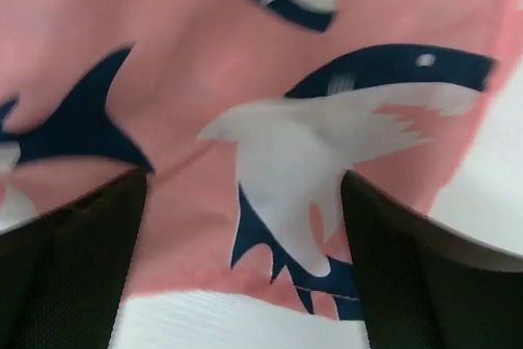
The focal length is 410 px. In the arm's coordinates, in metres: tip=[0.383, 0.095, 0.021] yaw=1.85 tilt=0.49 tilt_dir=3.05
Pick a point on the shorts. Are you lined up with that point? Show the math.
Shorts: at (176, 86)
Going straight down, the gripper lands at: (236, 156)
Error right in the picture ≈ -0.022 m
Error up in the picture ≈ 0.030 m
Picture right, in the arm's axes = (cos(yaw), sin(yaw)) = (cos(1.85), sin(1.85)) = (-0.276, 0.961)
Picture up, in the arm's axes = (-sin(yaw), cos(yaw)) = (-0.961, -0.276)
Move = error right × picture right + error up × picture up = -0.022 × (-0.276, 0.961) + 0.030 × (-0.961, -0.276) = (-0.023, -0.029) m
New position = tip + move = (0.383, 0.095) + (-0.023, -0.029) = (0.360, 0.066) m
Distance to move = √((-0.023)² + (-0.029)²) = 0.037 m
Lined up (within 0.02 m)? 0.037 ≥ 0.02, so no
